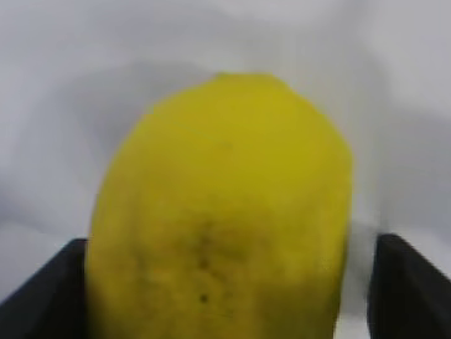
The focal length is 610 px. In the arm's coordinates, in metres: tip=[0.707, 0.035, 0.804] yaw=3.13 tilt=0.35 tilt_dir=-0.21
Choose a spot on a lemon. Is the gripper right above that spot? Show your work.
Lemon: at (222, 260)
Where the gripper would land: (229, 278)
Gap right in the picture ≈ 0.009 m
Gap up in the picture ≈ 0.021 m
Picture right, in the arm's axes = (cos(yaw), sin(yaw)) = (cos(3.13), sin(3.13)) = (-1.000, 0.012)
Picture up, in the arm's axes = (-sin(yaw), cos(yaw)) = (-0.012, -1.000)
Move = gap right * picture right + gap up * picture up = 0.009 * (-1.000, 0.012) + 0.021 * (-0.012, -1.000) = (-0.009, -0.021) m
Target = tip + move = (0.707, 0.035) + (-0.009, -0.021) = (0.698, 0.014) m
Length of the move = sqrt((-0.009)^2 + (-0.021)^2) = 0.023 m
Lined up (within 0.02 m)? 0.023 >= 0.02, so no
